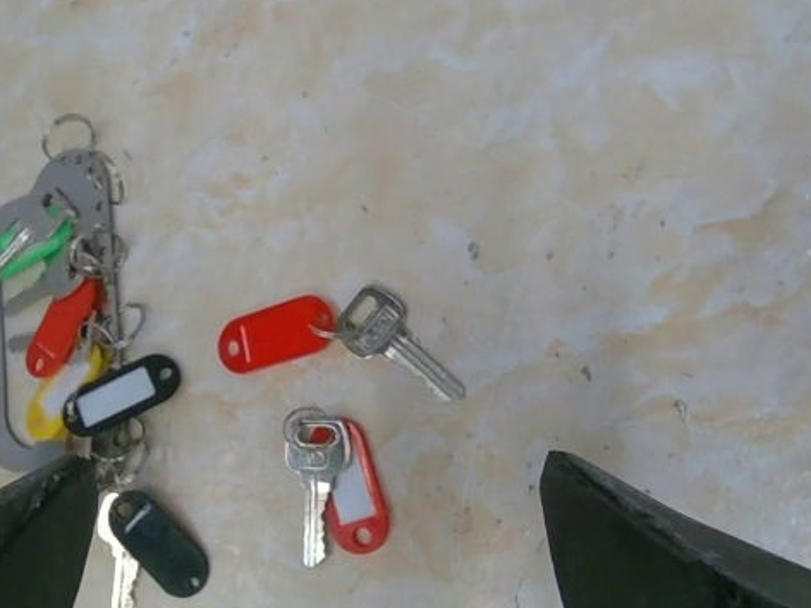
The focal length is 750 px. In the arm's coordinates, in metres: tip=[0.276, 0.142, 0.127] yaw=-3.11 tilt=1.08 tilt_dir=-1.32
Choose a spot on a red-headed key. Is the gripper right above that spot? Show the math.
Red-headed key: at (356, 514)
Spot straight below the gripper: (452, 477)
Error right in the image ≈ -0.034 m
Error up in the image ≈ -0.013 m
Image right, in the arm's axes = (cos(yaw), sin(yaw)) = (cos(-3.11), sin(-3.11)) = (-1.000, -0.032)
Image up, in the arm's axes = (-sin(yaw), cos(yaw)) = (0.032, -1.000)
Move = error right * image right + error up * image up = -0.034 * (-1.000, -0.032) + (-0.013) * (0.032, -1.000) = (0.034, 0.014) m
New position = tip + move = (0.276, 0.142) + (0.034, 0.014) = (0.310, 0.156) m
Length of the move = sqrt(0.034^2 + 0.014^2) = 0.037 m
Lined up (within 0.02 m)? 0.037 >= 0.02, so no
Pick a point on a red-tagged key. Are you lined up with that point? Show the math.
Red-tagged key: at (270, 337)
Spot straight below the gripper: (452, 477)
Error right in the image ≈ -0.066 m
Error up in the image ≈ 0.052 m
Image right, in the arm's axes = (cos(yaw), sin(yaw)) = (cos(-3.11), sin(-3.11)) = (-1.000, -0.032)
Image up, in the arm's axes = (-sin(yaw), cos(yaw)) = (0.032, -1.000)
Move = error right * image right + error up * image up = -0.066 * (-1.000, -0.032) + 0.052 * (0.032, -1.000) = (0.068, -0.050) m
New position = tip + move = (0.276, 0.142) + (0.068, -0.050) = (0.344, 0.092) m
Length of the move = sqrt(0.068^2 + (-0.050)^2) = 0.084 m
Lined up (within 0.02 m)? 0.084 >= 0.02, so no
